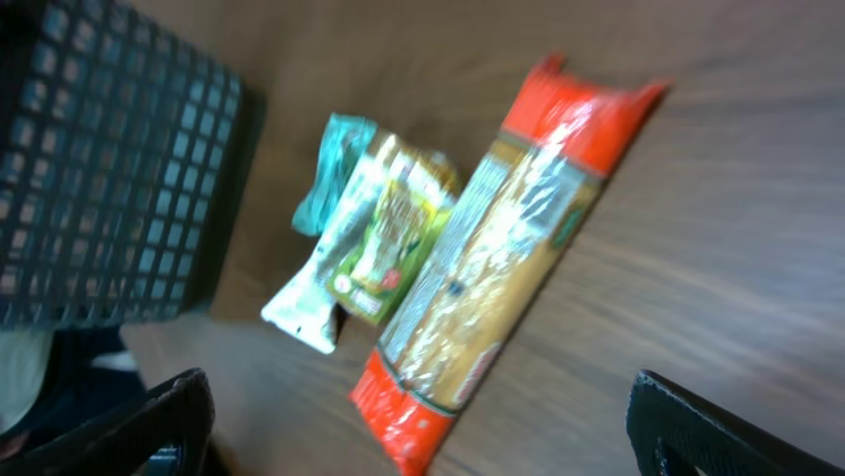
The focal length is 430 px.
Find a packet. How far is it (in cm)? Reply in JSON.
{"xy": [573, 120], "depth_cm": 26.0}
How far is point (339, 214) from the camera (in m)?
0.359
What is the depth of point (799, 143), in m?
0.214
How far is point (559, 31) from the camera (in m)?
0.318
